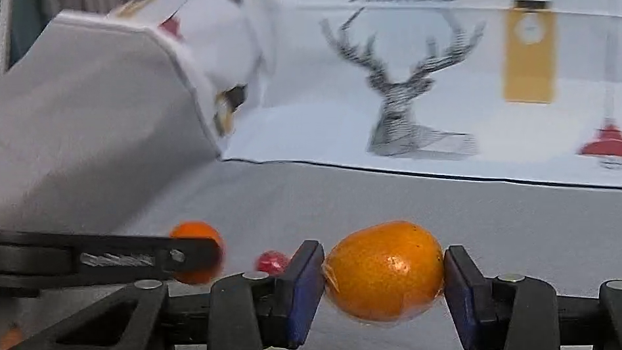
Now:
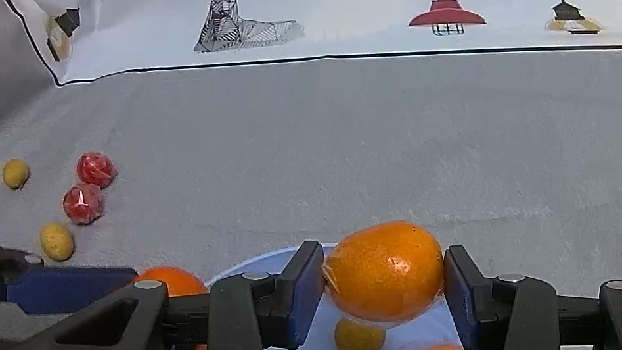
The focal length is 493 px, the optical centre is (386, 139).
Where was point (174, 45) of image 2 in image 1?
[345, 141]
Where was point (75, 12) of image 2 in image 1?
[242, 89]
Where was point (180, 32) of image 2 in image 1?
[351, 128]
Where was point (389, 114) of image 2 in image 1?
[564, 249]
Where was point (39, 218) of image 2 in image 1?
hidden
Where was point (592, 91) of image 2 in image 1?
out of view
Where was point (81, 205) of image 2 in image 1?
hidden
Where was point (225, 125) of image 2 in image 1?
hidden
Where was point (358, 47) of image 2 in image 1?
[531, 171]
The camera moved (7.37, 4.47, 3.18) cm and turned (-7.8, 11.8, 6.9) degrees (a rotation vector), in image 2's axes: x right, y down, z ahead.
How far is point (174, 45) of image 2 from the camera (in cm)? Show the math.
In image 1: (345, 141)
Lens distortion: too large to triangulate
Estimated depth ≈ 51.5 cm
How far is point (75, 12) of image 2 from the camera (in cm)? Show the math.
In image 1: (242, 89)
Lens distortion: too large to triangulate
Estimated depth ≈ 50.3 cm
